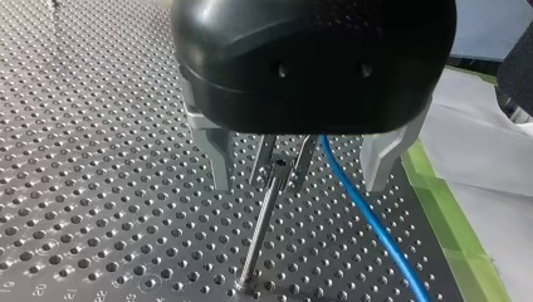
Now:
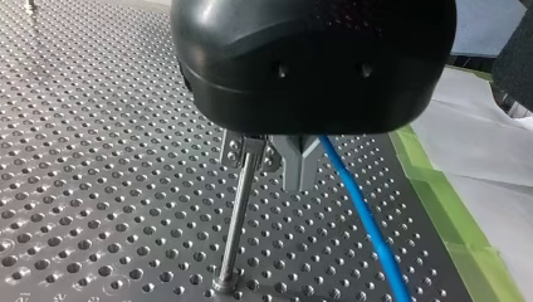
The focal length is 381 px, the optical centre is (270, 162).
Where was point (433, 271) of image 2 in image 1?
[431, 276]
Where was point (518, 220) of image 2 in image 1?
[512, 229]
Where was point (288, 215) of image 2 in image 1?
[300, 220]
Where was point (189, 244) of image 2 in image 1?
[212, 246]
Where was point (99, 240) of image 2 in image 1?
[133, 242]
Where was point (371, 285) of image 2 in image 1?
[375, 288]
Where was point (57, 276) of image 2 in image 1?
[98, 274]
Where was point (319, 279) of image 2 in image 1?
[329, 282]
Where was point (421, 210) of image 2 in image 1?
[423, 218]
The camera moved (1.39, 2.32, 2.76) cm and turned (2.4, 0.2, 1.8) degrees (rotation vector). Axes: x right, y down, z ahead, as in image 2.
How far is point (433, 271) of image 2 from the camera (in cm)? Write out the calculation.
Same point in image 1: (431, 276)
Lens distortion: small
With the camera's turn undone = (431, 276) rotated by (-2.4, -0.2, -1.8) degrees = (435, 288)
Shift in y = 288 - 271 = 17 px
Pixels from centre = 288 - 162 = 126 px
Depth = (focal length × move down - pixels from centre × move ahead) / shift = (381 × 2.32 - 126 × 2.76) / 17 = (883.92 - 347.76) / 17 = 536.16 / 17 = 31.5 cm
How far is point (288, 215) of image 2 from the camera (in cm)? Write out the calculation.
Same point in image 1: (300, 220)
Lens distortion: small
With the camera's turn undone = (300, 220) rotated by (-2.4, -0.2, -1.8) degrees = (301, 235)
Shift in y = 235 - 215 = 20 px
Pixels from centre = 235 - 162 = 73 px
Depth = (focal length × move down - pixels from centre × move ahead) / shift = (381 × 2.32 - 73 × 2.76) / 20 = (883.92 - 201.48) / 20 = 682.44 / 20 = 34.1 cm
